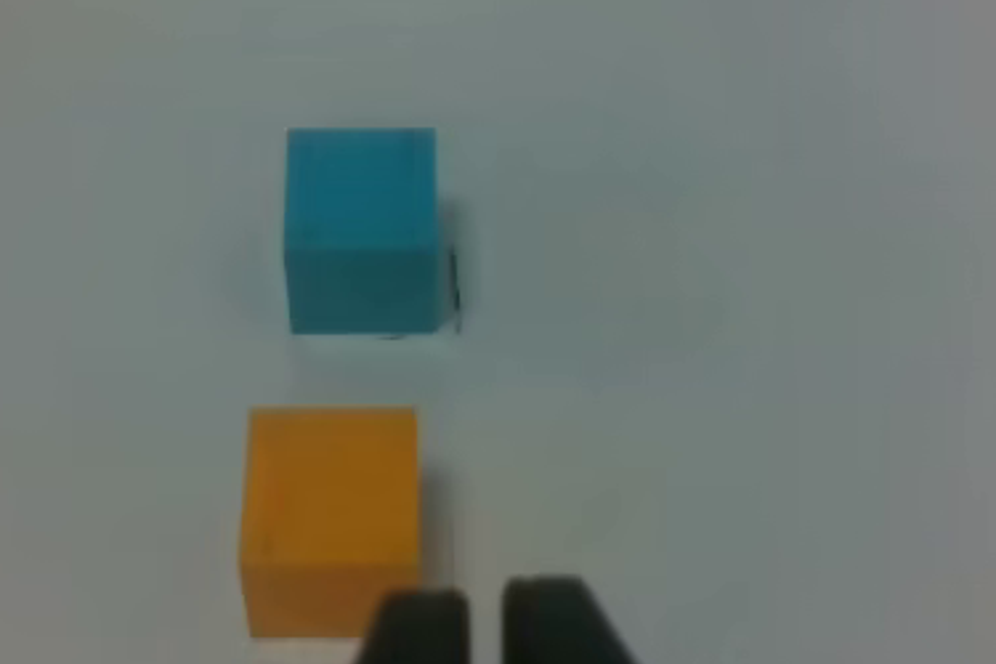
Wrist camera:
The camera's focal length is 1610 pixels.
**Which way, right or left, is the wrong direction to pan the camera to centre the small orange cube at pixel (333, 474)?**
right

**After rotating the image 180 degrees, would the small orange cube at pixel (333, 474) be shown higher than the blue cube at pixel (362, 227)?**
yes

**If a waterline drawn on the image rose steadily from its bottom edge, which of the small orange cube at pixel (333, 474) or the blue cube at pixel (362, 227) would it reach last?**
the blue cube

